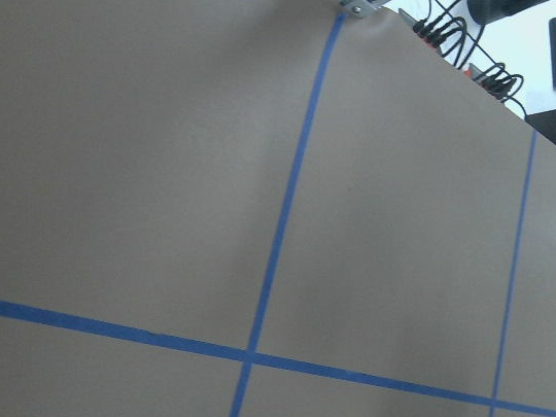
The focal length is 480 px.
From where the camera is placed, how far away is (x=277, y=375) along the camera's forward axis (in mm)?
446

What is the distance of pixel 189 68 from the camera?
16.04 inches

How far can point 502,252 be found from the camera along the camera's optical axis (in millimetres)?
659

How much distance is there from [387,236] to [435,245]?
8.2cm

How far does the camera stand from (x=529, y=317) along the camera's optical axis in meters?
0.692

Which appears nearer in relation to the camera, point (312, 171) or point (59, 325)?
point (59, 325)

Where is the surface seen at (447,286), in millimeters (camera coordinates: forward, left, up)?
(590, -207, -96)

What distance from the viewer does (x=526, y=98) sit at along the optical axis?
91.2 cm

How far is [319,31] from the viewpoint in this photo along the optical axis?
489 millimetres

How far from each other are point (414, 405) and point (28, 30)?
20.82 inches

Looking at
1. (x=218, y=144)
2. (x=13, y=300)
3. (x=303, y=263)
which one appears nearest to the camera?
(x=13, y=300)

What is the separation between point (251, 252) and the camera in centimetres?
43.6

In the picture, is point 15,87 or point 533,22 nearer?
point 15,87

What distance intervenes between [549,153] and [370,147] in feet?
1.257

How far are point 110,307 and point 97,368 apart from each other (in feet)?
0.147

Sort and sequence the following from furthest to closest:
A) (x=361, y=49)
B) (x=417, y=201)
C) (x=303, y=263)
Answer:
(x=417, y=201) → (x=361, y=49) → (x=303, y=263)

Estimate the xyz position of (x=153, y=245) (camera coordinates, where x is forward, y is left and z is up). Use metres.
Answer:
(0.384, 0.100, -0.030)

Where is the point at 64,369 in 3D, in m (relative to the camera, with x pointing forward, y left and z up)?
(0.344, 0.154, -0.116)

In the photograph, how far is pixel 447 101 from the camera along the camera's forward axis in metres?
0.603

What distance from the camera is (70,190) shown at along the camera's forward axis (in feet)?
1.150

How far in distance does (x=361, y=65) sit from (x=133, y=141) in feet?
0.895

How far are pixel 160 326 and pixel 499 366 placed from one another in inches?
19.06

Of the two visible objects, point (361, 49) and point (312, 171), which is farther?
point (361, 49)
